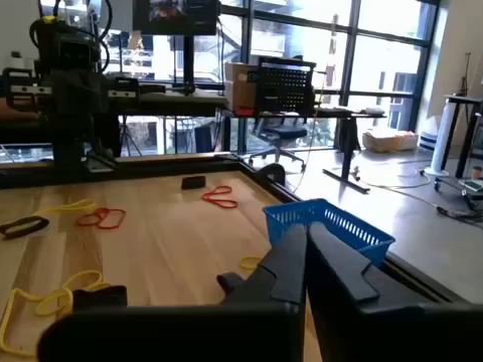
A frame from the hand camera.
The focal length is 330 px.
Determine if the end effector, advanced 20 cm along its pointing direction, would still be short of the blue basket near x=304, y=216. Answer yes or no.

yes

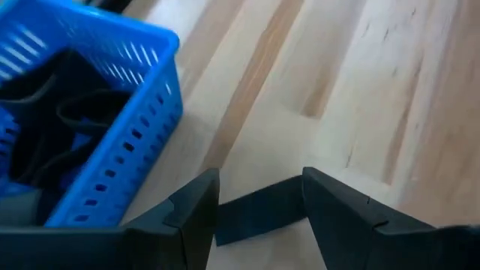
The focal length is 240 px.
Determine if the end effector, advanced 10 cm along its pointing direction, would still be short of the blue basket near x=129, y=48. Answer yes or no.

no

